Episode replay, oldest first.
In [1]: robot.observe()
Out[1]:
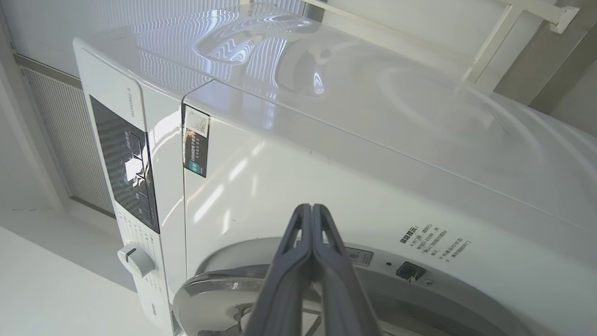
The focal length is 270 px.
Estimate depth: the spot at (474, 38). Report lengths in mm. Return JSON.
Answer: {"answer_mm": 824}
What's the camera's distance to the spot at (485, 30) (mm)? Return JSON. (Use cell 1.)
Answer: {"answer_mm": 819}
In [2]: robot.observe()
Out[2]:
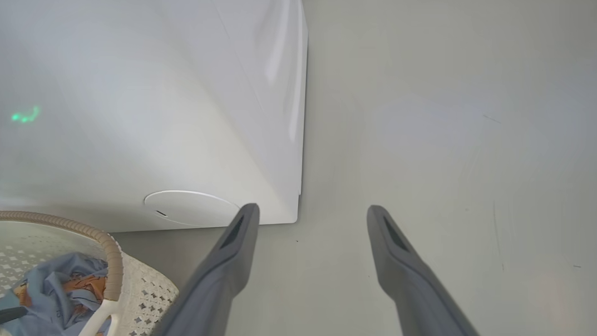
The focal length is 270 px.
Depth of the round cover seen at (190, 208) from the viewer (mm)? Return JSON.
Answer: {"answer_mm": 330}
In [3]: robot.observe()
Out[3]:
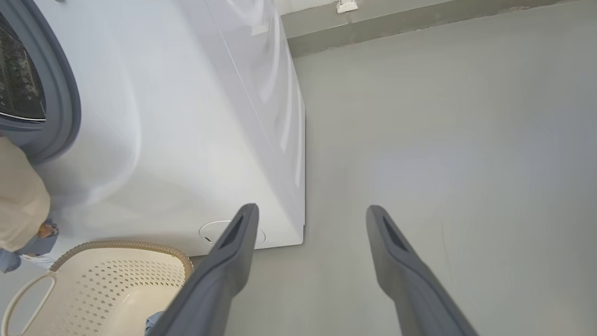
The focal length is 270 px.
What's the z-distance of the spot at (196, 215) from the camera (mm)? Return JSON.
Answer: {"answer_mm": 432}
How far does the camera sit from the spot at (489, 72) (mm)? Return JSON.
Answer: {"answer_mm": 708}
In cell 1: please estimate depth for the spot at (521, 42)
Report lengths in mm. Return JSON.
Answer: {"answer_mm": 857}
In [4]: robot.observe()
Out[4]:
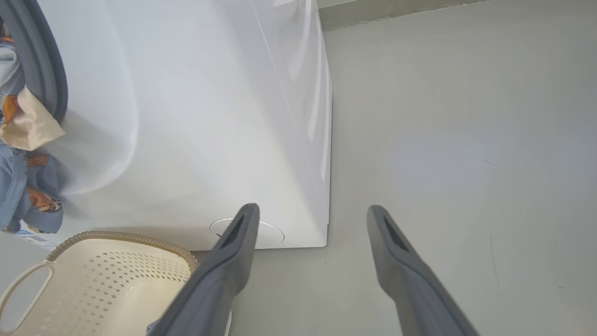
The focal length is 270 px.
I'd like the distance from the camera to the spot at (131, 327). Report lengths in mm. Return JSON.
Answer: {"answer_mm": 469}
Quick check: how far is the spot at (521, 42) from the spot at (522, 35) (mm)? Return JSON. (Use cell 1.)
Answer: {"answer_mm": 24}
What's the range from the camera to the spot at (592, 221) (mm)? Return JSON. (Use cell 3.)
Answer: {"answer_mm": 412}
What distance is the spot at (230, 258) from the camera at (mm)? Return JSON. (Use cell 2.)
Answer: {"answer_mm": 95}
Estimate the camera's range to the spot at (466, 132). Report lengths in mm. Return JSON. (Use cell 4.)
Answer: {"answer_mm": 531}
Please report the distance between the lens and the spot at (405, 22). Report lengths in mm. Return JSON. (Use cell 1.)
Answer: {"answer_mm": 815}
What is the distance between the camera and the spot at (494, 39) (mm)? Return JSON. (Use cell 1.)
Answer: {"answer_mm": 781}
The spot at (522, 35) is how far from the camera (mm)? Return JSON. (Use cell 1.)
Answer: {"answer_mm": 842}
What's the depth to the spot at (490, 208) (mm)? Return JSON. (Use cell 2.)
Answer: {"answer_mm": 338}
